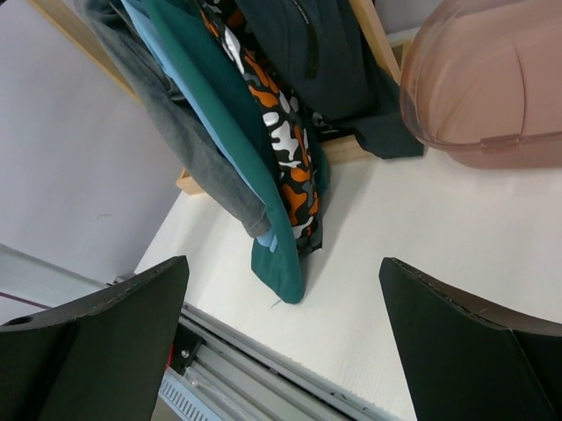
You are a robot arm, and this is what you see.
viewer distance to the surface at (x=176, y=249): 77.9 cm.
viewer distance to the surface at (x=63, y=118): 75.1 cm.
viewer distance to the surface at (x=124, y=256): 90.2 cm.
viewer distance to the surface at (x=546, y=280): 36.1 cm.
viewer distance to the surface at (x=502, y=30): 55.1 cm.
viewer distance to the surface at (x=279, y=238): 48.3 cm.
